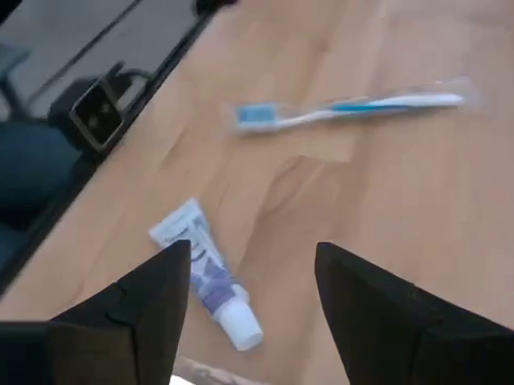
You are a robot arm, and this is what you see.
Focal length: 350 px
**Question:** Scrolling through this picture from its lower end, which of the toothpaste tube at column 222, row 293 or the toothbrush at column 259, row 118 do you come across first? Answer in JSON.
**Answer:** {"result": "the toothpaste tube"}

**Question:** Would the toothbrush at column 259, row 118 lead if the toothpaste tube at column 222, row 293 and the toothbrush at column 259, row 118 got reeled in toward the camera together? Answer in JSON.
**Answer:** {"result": "no"}

